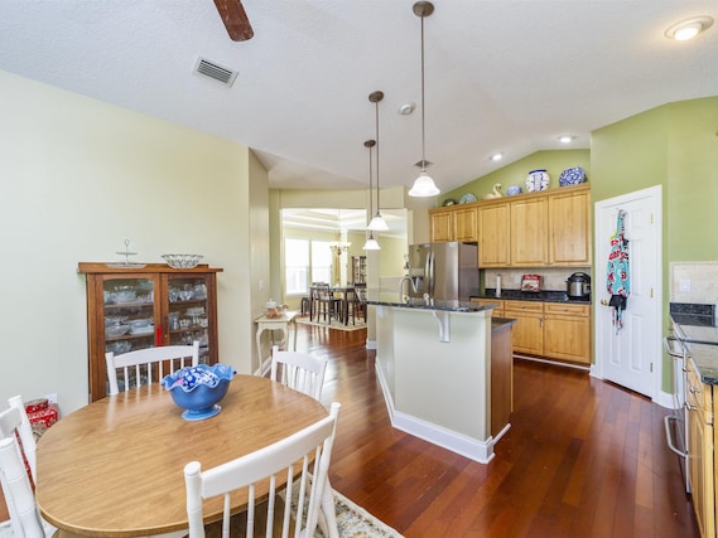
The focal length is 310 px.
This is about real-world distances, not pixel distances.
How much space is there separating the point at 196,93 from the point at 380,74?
1527mm

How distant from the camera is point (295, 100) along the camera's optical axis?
281 cm

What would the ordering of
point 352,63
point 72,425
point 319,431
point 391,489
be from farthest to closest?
point 352,63
point 391,489
point 72,425
point 319,431

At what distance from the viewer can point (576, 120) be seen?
359 centimetres

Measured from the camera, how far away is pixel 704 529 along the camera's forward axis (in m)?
1.33

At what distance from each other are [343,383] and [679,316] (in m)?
3.22

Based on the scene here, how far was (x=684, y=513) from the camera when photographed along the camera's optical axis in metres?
1.68

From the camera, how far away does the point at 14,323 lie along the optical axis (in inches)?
85.9

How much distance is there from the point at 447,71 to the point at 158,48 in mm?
2233

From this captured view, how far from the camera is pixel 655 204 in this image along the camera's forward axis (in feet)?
10.0

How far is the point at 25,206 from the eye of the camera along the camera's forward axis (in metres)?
2.22

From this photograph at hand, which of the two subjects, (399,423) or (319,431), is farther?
(399,423)

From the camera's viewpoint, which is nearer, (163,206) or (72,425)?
(72,425)

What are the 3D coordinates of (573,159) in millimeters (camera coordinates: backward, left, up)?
(-4614, -3136, 1606)

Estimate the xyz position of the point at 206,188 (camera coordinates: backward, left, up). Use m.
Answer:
(-3.11, 1.51, 0.80)

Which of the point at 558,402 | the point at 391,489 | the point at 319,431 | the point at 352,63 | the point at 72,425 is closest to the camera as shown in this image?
the point at 319,431

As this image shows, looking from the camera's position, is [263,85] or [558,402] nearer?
[263,85]

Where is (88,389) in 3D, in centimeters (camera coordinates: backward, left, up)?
(-234, 201, -90)

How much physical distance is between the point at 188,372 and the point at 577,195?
482cm

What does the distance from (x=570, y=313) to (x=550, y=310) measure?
0.23 meters

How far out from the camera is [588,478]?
197cm

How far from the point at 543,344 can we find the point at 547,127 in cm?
284

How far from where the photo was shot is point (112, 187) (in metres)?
2.58
